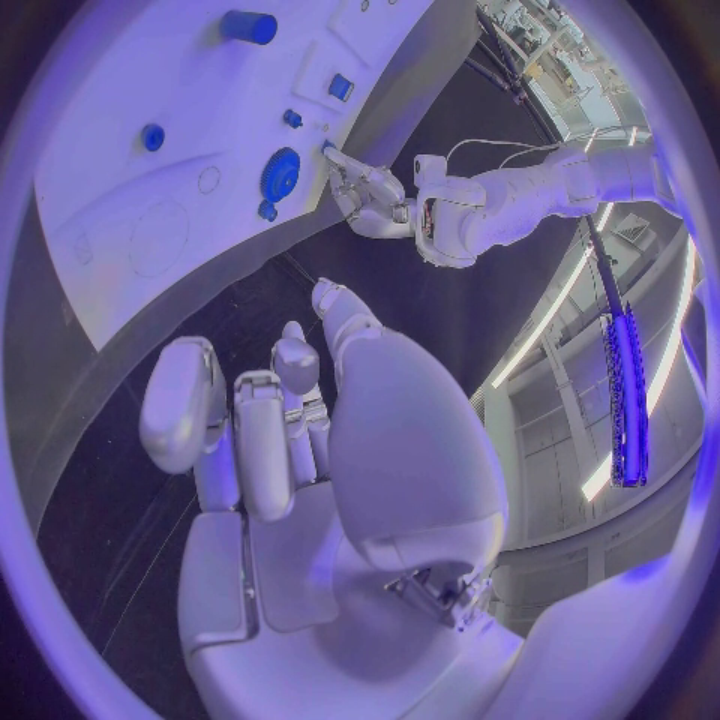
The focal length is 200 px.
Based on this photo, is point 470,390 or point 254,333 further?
point 470,390

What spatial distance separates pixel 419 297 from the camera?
98.2 cm

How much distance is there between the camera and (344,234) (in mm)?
905

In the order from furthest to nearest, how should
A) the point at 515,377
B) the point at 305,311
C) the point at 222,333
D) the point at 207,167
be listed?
the point at 515,377 → the point at 305,311 → the point at 222,333 → the point at 207,167

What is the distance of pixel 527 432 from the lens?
2.003m

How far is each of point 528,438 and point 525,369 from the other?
2.525 feet

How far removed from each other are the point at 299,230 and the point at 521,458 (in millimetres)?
2978

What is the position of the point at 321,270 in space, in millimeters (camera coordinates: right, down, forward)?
(-153, -351, 967)

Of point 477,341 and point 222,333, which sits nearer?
point 222,333

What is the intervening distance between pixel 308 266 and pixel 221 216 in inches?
31.93

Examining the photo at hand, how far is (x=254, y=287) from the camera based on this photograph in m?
0.767

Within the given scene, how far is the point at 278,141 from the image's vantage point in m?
0.166

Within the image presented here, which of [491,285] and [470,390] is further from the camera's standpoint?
[470,390]

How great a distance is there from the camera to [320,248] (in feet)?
3.060

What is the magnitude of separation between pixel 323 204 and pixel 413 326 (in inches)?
30.66

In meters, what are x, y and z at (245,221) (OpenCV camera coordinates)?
(-0.137, -0.140, 0.214)

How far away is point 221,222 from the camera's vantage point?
17.7 cm

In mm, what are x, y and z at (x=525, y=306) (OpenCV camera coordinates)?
(974, -232, 873)

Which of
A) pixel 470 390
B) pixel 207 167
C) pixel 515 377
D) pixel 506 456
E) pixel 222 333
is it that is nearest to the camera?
pixel 207 167

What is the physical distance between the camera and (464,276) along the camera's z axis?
2.936 feet

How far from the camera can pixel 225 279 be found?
256 millimetres

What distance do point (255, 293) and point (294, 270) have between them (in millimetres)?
208

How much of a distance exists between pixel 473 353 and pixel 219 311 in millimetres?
1272
